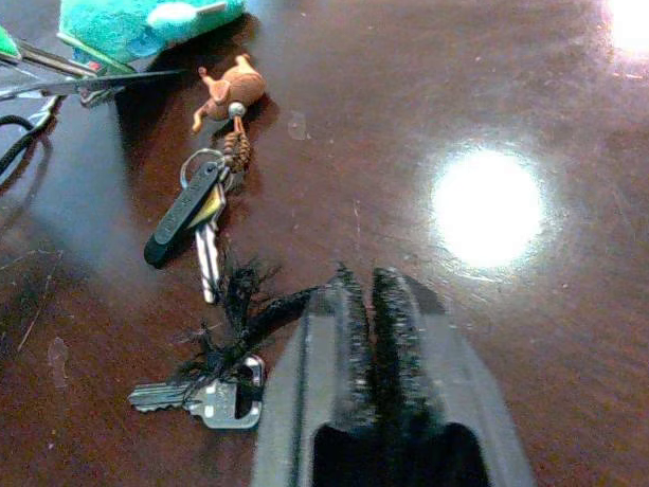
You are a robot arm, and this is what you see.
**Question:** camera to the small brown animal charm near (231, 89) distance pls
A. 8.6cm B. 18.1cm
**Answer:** B

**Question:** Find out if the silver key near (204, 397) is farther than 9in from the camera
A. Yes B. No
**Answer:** B

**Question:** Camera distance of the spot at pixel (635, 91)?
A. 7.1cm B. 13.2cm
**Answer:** B

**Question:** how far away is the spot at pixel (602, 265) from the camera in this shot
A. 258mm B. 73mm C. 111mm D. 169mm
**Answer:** C

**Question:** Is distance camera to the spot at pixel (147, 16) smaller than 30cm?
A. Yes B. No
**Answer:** A

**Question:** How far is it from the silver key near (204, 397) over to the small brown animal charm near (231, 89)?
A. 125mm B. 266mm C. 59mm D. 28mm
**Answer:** A

